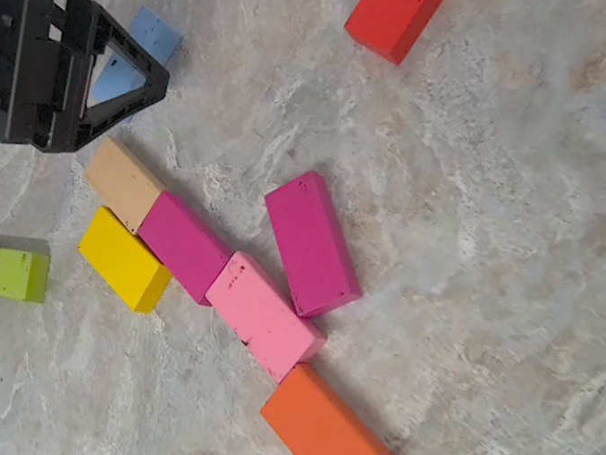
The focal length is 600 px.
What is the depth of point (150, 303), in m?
0.344
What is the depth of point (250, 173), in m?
0.331
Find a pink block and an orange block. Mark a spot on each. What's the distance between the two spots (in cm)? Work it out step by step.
Pink block: at (273, 332), depth ≈ 29.1 cm
Orange block: at (338, 450), depth ≈ 26.5 cm
Difference across the image ≈ 5.4 cm
Depth difference = 29.1 - 26.5 = 2.6 cm
Total distance = √(difference across the image² + depth difference²) = √(5.4² + 2.6²) = 6.0 cm
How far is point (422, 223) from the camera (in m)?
0.277
